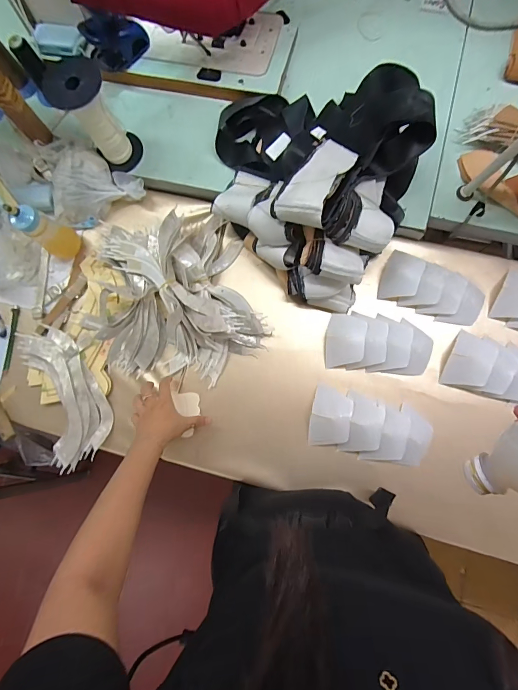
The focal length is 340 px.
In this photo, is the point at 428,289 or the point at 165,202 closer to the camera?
the point at 428,289

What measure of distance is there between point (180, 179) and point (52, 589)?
2.206ft

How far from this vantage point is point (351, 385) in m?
0.625

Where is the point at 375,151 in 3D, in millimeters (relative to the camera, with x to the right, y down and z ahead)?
(192, -320, 567)

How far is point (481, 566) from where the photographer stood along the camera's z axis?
3.900 feet

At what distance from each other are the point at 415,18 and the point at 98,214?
0.750 m

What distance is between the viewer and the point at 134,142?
69.8cm

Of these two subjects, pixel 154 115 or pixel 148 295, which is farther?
pixel 154 115

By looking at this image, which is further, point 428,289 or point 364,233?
point 428,289

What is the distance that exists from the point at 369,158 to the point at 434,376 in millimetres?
396

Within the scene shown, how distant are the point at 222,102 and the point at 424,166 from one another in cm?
41.6

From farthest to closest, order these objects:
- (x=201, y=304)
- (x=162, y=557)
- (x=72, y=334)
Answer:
(x=72, y=334), (x=201, y=304), (x=162, y=557)

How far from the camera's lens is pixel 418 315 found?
2.131 feet

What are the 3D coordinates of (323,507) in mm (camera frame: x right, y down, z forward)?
(82, 207, 436)

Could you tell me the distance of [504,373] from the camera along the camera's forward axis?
0.591m

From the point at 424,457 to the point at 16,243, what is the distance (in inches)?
34.71

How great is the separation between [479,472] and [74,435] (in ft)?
2.097

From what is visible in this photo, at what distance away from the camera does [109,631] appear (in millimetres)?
336

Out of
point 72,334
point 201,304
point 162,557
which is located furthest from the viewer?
point 72,334

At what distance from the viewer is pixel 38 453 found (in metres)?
0.861

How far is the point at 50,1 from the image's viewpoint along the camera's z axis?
2.305 ft

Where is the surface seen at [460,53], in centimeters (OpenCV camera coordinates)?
(39.5, -57.1, 67.3)

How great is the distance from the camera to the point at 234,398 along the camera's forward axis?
0.652 metres
